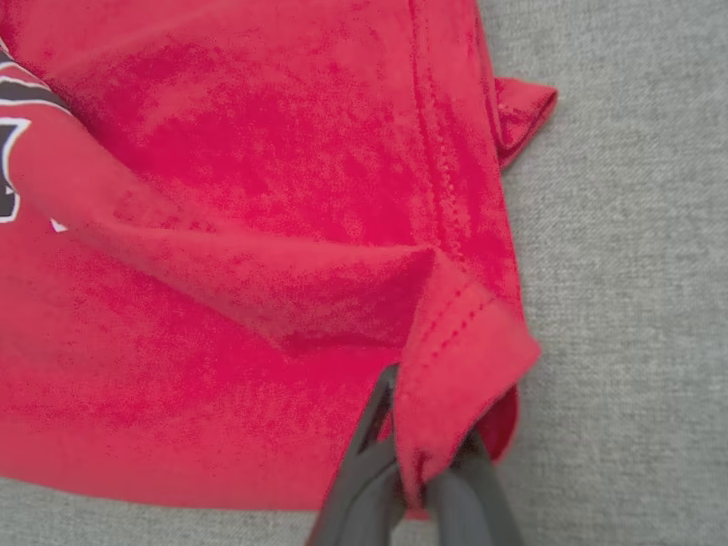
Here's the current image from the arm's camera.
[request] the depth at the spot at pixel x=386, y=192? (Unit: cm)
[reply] approximately 13.2cm
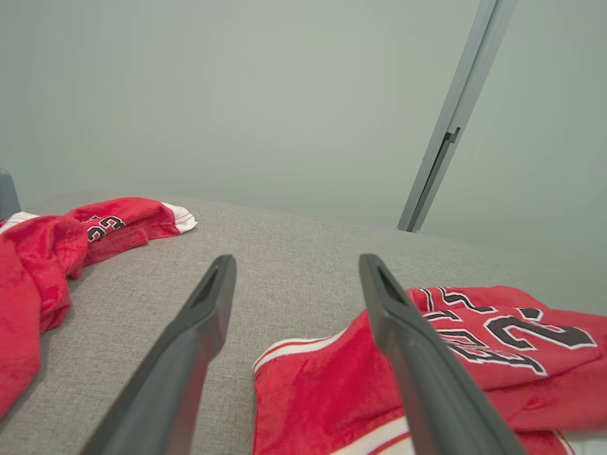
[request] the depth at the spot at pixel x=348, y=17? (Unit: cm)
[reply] approximately 58.1cm
